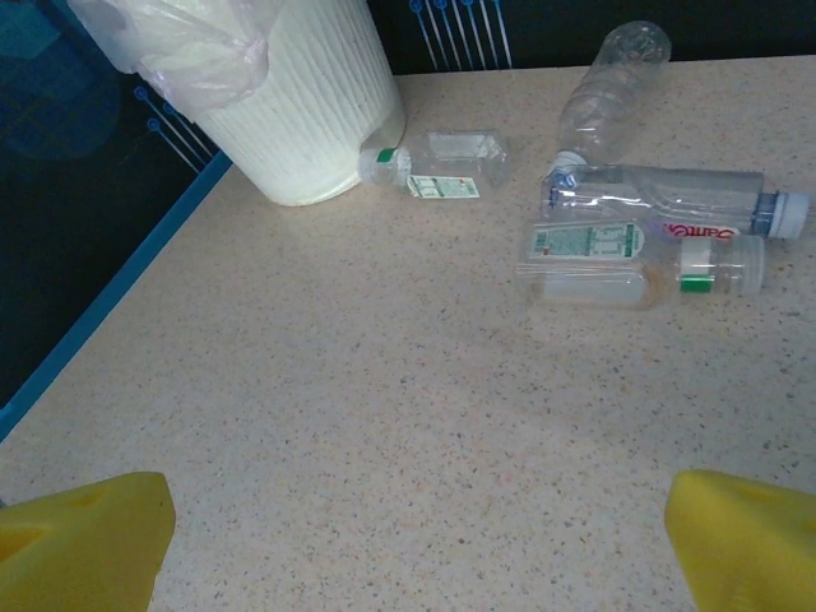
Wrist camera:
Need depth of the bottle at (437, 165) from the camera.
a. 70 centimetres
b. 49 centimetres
b
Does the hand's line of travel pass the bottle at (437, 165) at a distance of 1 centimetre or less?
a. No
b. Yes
a
